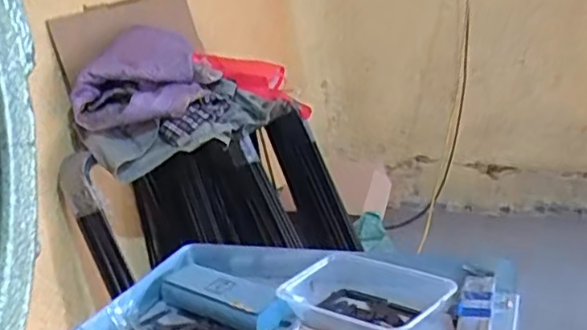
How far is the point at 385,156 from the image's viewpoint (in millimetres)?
2838

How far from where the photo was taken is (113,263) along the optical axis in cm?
152.8

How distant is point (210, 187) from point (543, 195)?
5.462 feet

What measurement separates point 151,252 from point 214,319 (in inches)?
49.15

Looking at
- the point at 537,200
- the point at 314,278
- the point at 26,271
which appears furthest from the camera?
the point at 537,200

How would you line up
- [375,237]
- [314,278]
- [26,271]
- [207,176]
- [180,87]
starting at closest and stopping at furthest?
[26,271], [314,278], [180,87], [207,176], [375,237]

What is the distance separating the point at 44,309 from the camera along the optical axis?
5.053 ft

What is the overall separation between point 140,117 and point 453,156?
1516mm

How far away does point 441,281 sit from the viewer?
647 mm

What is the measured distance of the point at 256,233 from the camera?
5.778ft

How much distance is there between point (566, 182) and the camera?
2721 mm

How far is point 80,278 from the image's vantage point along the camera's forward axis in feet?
5.171

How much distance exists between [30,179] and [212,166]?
4.700 feet

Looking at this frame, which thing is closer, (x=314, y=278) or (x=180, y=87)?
(x=314, y=278)

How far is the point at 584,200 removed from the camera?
2682 millimetres

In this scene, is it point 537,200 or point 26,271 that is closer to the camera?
point 26,271

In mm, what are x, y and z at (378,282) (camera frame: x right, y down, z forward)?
(95, 132, 711)

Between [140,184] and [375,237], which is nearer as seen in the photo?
[140,184]

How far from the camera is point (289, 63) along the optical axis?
2886 millimetres

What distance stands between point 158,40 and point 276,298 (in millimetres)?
1052

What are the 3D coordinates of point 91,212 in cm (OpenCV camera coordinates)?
(-46.9, 10.9, 146.3)

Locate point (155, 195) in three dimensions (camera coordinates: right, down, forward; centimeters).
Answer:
(-38.6, 8.4, 177.0)

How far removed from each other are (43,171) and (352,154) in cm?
150.9
